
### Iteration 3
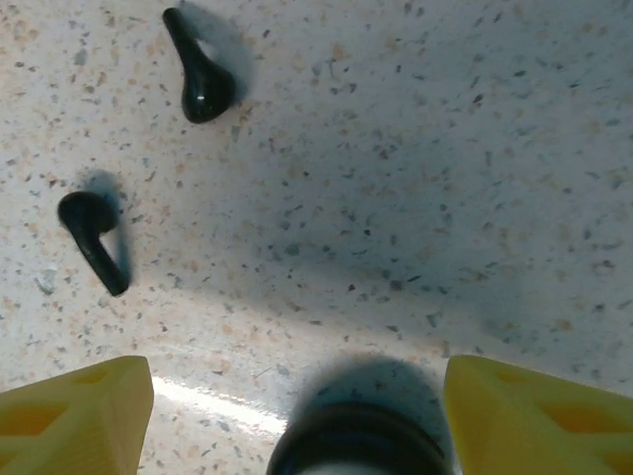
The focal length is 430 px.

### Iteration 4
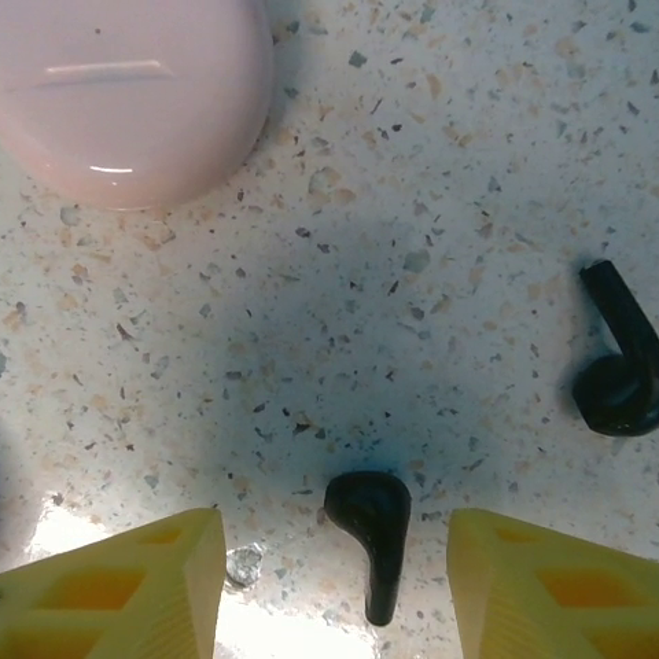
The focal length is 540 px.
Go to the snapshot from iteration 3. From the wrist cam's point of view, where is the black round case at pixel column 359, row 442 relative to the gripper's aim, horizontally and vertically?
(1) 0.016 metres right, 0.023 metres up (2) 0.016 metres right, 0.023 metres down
2


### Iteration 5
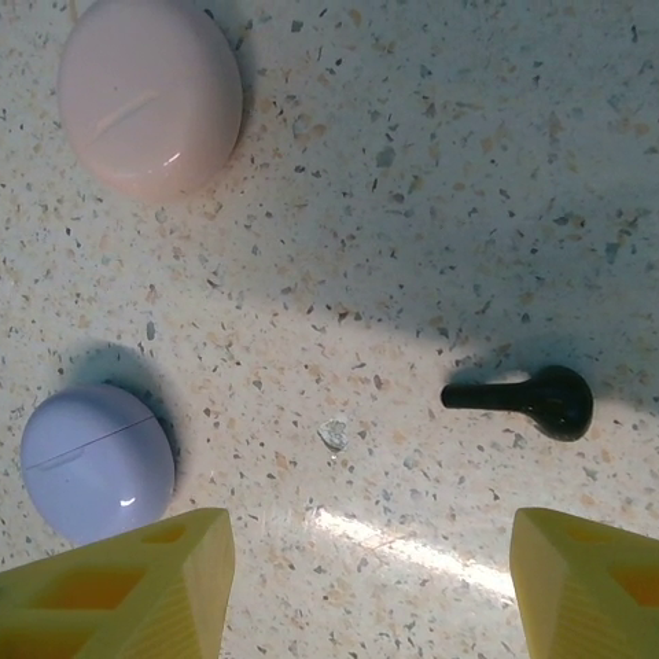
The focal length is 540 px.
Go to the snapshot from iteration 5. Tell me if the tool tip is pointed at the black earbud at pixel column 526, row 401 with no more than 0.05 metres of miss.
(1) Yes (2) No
1

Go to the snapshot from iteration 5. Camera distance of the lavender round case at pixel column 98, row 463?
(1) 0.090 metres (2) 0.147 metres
2

